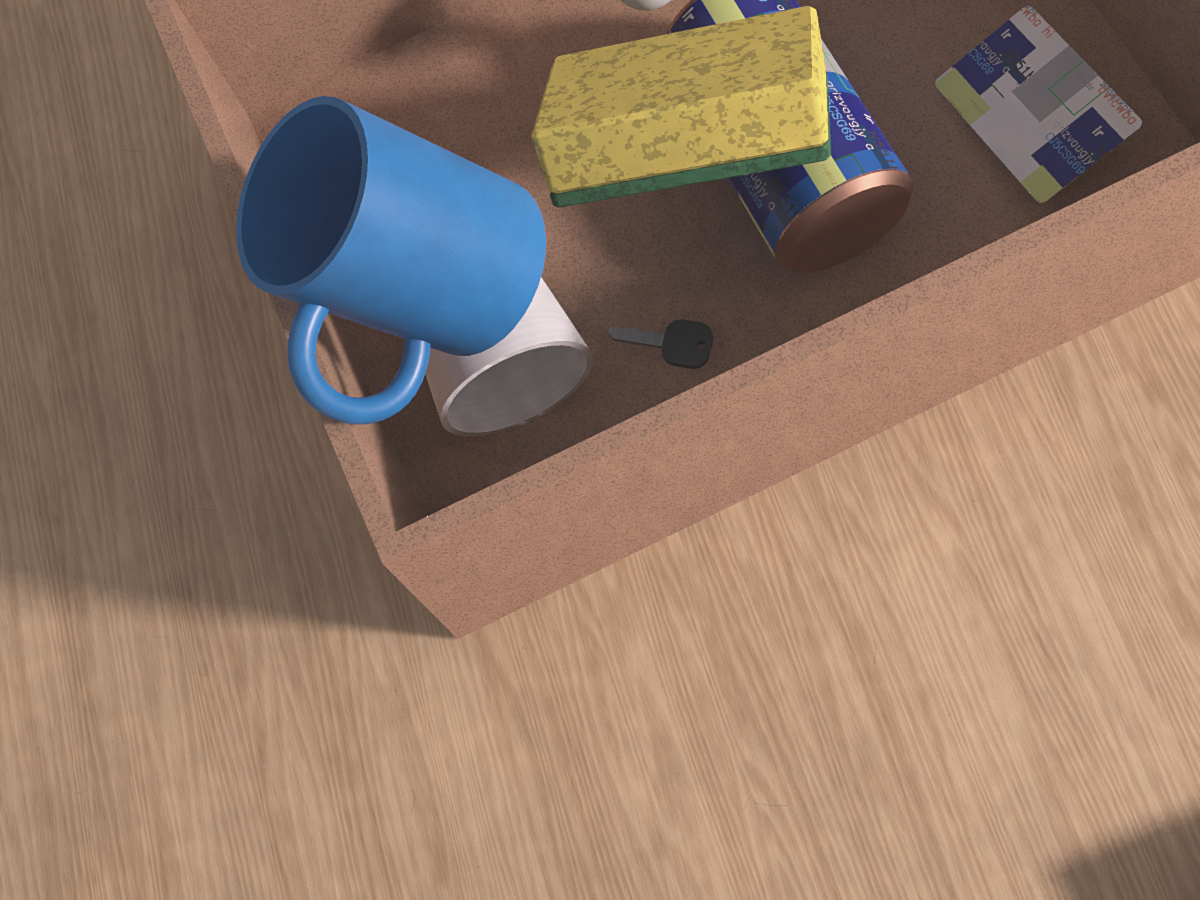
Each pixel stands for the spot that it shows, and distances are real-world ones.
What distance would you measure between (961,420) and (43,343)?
430mm

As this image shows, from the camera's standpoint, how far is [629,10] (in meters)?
0.720

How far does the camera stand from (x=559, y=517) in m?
0.550

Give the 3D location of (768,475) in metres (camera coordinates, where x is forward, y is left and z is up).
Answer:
(0.616, -0.071, -0.011)

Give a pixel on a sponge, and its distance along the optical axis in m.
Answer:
(685, 108), 0.556 m

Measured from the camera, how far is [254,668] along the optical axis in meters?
0.632

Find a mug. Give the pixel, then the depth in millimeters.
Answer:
(396, 252), 499 millimeters

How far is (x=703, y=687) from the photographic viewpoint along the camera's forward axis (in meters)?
0.604

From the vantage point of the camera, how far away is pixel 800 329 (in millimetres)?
650

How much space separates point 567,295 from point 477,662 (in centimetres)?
17.2

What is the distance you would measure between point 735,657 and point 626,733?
0.180ft

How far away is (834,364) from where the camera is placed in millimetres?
537

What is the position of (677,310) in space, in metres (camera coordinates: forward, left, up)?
(0.661, -0.035, 0.063)

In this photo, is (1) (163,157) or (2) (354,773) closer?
(2) (354,773)

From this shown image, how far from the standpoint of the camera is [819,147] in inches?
22.10

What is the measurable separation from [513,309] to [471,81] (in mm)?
218

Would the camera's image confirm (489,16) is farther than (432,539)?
Yes

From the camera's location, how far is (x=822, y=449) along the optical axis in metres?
0.617

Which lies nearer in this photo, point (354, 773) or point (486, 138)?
point (354, 773)
